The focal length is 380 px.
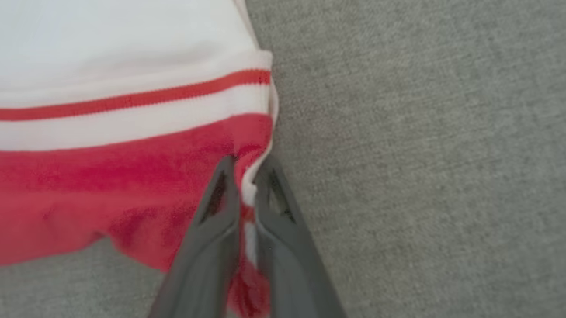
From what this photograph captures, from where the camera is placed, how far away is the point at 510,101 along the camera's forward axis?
10.1 centimetres

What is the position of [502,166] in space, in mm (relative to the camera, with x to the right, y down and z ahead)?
(56, 2, 99)

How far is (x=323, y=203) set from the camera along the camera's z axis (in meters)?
0.10

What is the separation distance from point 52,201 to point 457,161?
11.2 centimetres

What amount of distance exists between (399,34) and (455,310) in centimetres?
7.4

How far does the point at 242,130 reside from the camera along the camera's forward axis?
0.10 m

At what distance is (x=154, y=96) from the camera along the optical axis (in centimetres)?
10.8

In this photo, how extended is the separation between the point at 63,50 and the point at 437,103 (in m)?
0.11

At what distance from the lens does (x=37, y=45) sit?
0.11m

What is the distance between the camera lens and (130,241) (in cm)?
10.4

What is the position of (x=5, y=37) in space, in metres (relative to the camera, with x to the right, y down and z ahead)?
(-0.090, -0.039, 0.115)

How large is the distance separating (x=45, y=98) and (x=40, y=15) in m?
0.03

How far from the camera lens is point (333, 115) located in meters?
0.10

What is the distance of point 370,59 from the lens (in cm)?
10.5

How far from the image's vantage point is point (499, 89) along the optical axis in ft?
0.33

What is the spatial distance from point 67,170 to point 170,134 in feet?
0.11

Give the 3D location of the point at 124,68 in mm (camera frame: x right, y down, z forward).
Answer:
(-47, -27, 110)

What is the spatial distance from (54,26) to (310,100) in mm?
84
